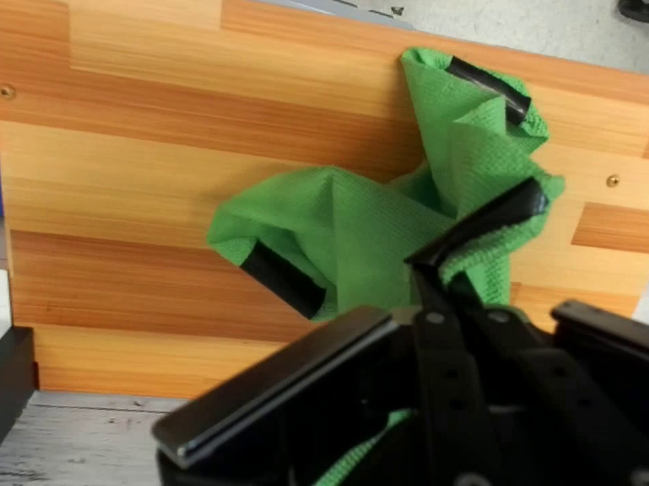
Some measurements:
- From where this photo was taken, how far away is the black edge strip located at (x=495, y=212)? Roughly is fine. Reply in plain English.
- Estimated at 16 cm.
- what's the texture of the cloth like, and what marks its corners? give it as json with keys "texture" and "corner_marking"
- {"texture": "fine woven or waffle-like", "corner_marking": "black strips"}
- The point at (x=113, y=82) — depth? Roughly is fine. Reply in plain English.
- Approximately 27 cm.
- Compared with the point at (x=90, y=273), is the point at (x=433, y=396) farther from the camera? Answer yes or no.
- No.
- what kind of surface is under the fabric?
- it's a wooden surface made of light and darker orange-brown planks.
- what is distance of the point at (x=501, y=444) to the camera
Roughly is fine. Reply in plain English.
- Depth: 8 cm.
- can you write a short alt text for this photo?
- a robot gripper holds a crumpled green cloth with black tape on its corners over a wooden board.
